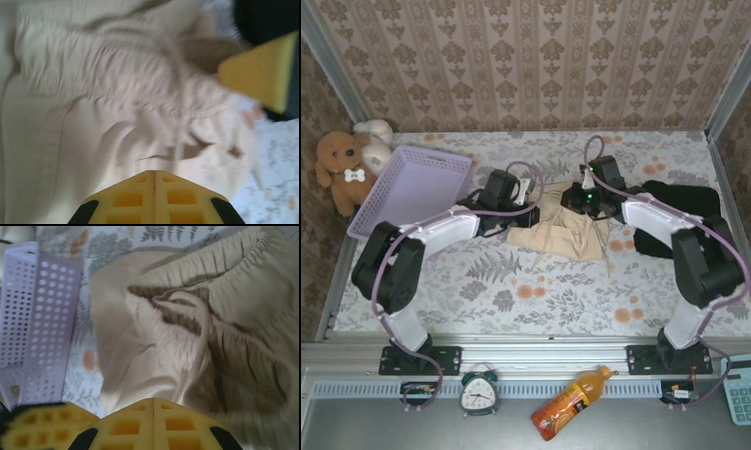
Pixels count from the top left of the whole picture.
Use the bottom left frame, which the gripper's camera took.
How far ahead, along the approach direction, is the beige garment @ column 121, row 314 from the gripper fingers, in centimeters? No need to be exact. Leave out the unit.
16
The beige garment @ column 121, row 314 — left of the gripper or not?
Yes
